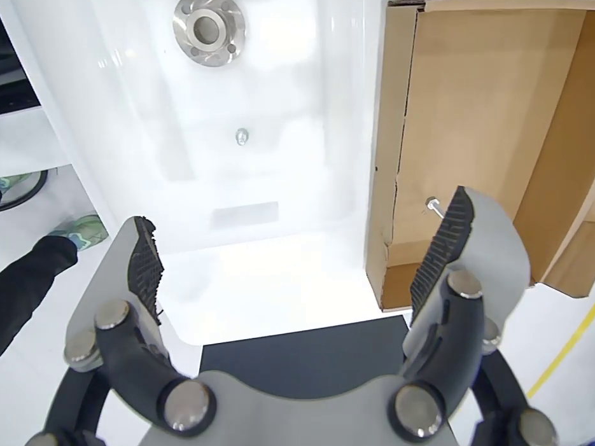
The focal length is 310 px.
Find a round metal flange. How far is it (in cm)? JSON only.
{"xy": [208, 4], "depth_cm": 22.7}
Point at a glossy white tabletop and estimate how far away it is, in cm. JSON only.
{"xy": [270, 98], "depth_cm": 28.3}
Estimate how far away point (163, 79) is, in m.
0.264
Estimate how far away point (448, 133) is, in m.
0.322
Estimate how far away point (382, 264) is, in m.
0.335
